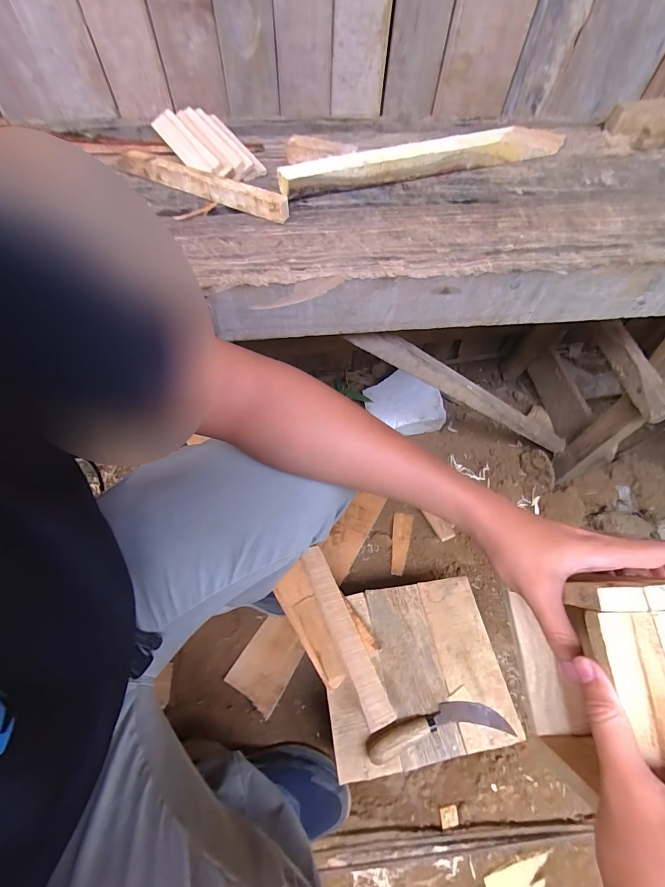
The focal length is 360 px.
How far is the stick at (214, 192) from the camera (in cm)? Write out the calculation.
Edges: (121, 156), (289, 212)
Actual size across the line of sight ≈ 19.5 cm
Apparent size = √((289 − 121)² + (212 − 156)²) = 177 px
Distance from the camera = focal length × actual size ÷ apparent size = 360 × 19.5 ÷ 177 = 39.7 cm
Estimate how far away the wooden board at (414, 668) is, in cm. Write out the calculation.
Edges: (328, 704), (498, 662)
Actual size across the line of sight ≈ 27.7 cm
Apparent size = √((498 − 328)² + (704 − 662)²) = 175 px
Distance from the camera = focal length × actual size ÷ apparent size = 360 × 27.7 ÷ 175 = 57.0 cm
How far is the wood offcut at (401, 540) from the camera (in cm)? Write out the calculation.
Edges: (404, 512), (396, 576)
Actual size across the line of sight ≈ 14.3 cm
Apparent size = √((404 − 396)² + (576 − 512)²) = 64 px
Distance from the camera = focal length × actual size ÷ apparent size = 360 × 14.3 ÷ 64 = 80.4 cm
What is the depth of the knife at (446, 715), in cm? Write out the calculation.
Edges: (365, 749), (505, 719)
Actual size across the line of sight ≈ 20.5 cm
Apparent size = √((505 − 365)² + (749 − 719)²) = 143 px
Distance from the camera = focal length × actual size ÷ apparent size = 360 × 20.5 ÷ 143 = 51.6 cm
